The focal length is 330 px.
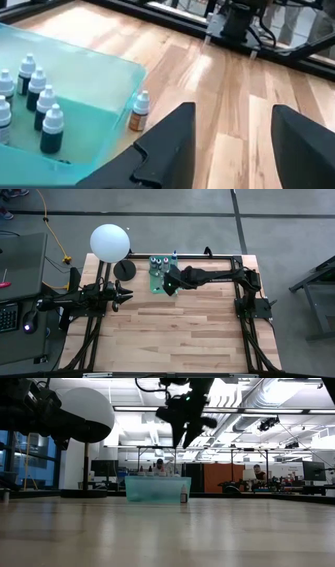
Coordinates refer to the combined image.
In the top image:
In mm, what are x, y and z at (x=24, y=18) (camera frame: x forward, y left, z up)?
(612, 250, 134)

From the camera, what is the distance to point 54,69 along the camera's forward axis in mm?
412

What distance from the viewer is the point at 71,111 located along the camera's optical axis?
1.311ft

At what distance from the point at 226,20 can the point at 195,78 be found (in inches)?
9.27

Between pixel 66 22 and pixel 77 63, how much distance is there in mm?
277

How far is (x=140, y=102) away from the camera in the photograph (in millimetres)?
382

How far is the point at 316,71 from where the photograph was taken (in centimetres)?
72.8

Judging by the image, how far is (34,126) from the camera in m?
0.363

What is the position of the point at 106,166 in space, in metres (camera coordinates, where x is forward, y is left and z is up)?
(0.069, 0.012, -0.014)

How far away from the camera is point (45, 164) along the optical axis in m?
0.240

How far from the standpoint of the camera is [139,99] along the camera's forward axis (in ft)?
1.248

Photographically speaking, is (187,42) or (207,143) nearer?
(207,143)

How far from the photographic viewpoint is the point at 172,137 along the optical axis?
0.268ft

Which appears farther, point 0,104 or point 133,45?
point 133,45

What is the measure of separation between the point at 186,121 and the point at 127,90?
31.5cm

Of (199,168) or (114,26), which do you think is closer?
(199,168)

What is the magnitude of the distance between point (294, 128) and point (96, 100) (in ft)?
1.168

